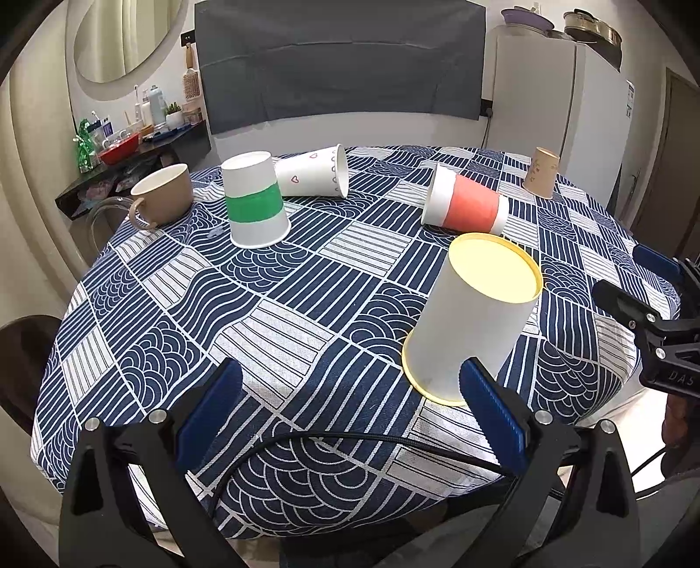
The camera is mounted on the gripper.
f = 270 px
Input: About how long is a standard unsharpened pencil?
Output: A standard unsharpened pencil is about 19 centimetres long.
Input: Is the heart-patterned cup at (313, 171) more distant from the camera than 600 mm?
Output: No.
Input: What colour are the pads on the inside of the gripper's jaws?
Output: The pads on the gripper's jaws are blue.
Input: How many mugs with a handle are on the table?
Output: One mug
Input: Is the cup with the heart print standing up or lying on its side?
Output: The cup with the heart print is lying on its side.
